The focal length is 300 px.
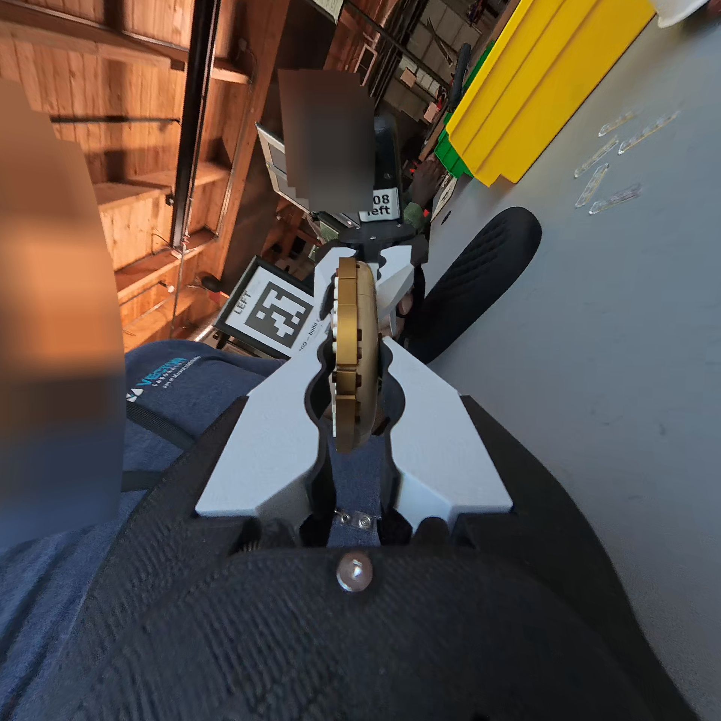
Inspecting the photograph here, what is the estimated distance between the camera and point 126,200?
318.3 cm

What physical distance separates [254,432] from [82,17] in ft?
13.17

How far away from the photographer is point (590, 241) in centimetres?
19.7

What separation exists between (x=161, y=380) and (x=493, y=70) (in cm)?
47.3

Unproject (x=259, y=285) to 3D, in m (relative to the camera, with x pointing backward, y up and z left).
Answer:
(-0.894, 0.222, 0.298)

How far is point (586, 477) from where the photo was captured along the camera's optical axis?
0.12 metres

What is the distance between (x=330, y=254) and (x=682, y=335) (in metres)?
0.22

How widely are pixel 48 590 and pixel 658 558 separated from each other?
320 mm

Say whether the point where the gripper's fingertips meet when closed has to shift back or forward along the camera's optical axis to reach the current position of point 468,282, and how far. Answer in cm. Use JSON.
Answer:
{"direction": "forward", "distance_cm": 14.7}

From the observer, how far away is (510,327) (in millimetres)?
229

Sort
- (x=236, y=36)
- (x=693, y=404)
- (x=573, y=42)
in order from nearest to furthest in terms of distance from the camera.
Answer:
(x=693, y=404), (x=573, y=42), (x=236, y=36)

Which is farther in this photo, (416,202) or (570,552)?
(416,202)

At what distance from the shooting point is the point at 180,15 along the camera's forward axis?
9.883 ft

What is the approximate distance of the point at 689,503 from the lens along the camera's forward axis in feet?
0.31

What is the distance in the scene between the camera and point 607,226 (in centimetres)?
18.9

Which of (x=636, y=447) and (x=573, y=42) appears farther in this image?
(x=573, y=42)

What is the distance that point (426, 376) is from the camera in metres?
0.10

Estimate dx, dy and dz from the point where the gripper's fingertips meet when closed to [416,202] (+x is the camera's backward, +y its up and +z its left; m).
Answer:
(-0.995, 0.588, -0.213)

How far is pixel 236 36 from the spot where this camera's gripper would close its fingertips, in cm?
572.2

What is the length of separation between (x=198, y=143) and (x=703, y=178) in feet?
15.12

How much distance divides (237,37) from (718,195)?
227.40 inches

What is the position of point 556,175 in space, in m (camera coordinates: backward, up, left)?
(-0.287, 0.176, -0.186)

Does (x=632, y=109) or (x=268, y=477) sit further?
(x=632, y=109)

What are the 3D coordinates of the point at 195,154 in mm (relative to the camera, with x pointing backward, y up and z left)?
(-3549, 2421, 1941)

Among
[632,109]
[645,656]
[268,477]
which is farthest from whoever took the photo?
[632,109]

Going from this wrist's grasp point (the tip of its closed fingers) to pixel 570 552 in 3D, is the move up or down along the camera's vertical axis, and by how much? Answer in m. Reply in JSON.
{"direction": "down", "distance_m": 0.049}

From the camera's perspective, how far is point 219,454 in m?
0.07
